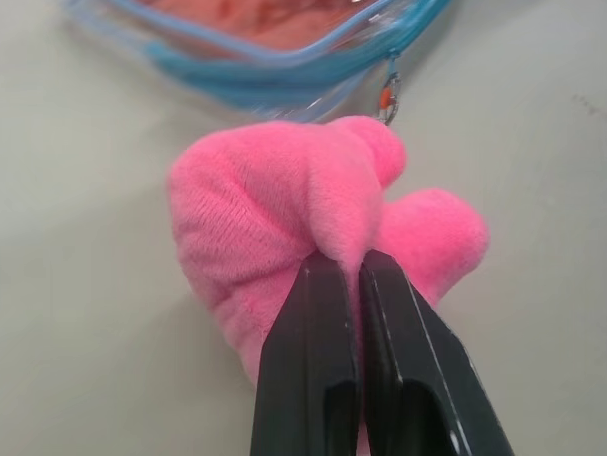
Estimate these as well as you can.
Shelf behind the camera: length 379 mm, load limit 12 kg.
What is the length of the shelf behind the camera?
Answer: 379 mm
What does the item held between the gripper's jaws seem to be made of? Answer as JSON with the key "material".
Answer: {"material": "soft plush fabric"}
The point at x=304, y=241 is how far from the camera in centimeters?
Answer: 9.3 cm
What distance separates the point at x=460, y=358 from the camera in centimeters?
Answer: 6.1 cm
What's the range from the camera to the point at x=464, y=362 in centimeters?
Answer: 6.1 cm
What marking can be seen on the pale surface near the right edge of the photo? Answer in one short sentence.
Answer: There is a small, faint dark smudge on the surface.
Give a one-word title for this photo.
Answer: Grasp
